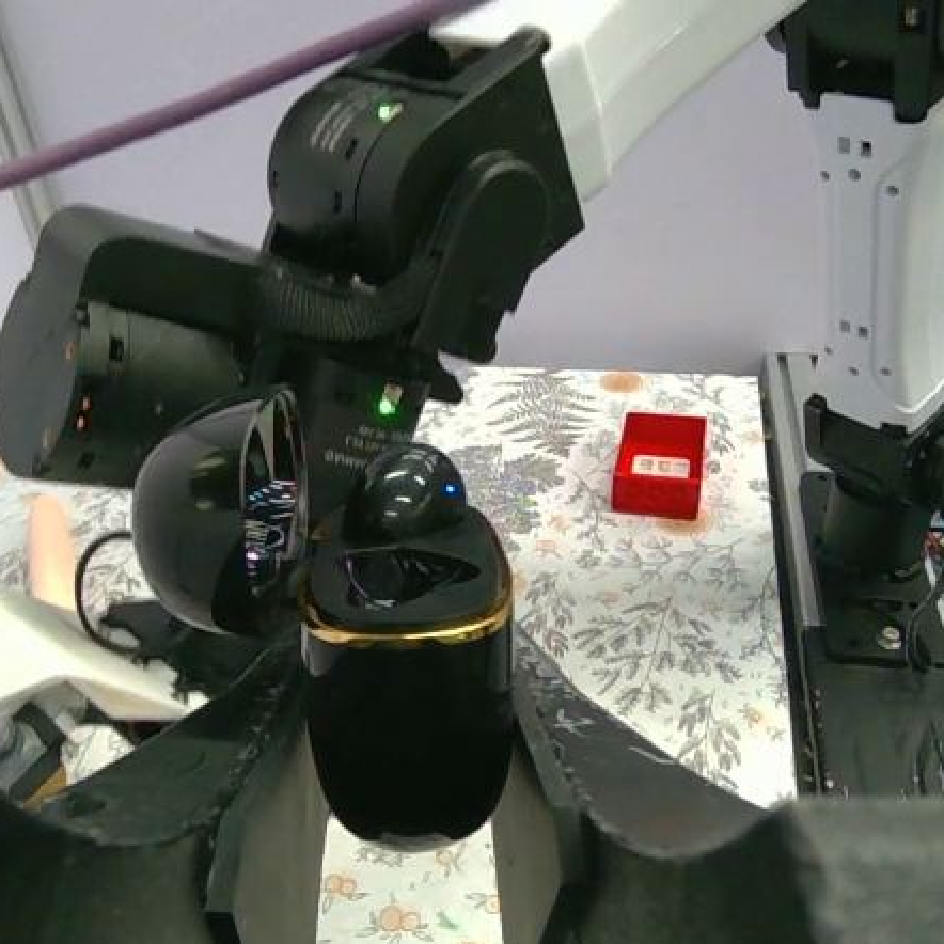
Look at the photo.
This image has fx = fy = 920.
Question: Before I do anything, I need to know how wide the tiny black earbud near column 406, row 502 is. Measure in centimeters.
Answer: 1.2 cm

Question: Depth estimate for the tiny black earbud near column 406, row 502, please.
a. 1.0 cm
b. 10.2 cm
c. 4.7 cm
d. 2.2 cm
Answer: b

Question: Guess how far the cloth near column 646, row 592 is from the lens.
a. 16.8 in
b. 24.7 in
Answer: b

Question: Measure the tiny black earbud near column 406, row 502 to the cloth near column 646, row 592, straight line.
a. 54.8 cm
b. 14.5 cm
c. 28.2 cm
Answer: a

